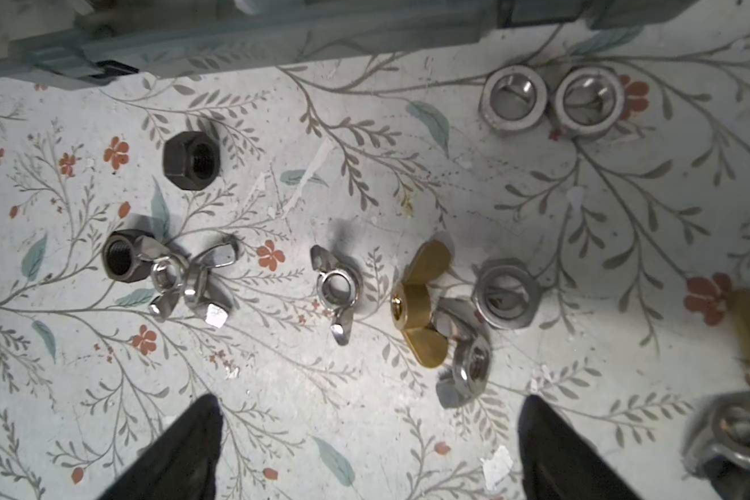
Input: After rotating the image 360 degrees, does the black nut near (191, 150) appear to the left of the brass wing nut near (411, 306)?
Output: Yes
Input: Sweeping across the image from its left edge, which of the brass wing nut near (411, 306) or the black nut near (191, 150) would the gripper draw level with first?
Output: The black nut
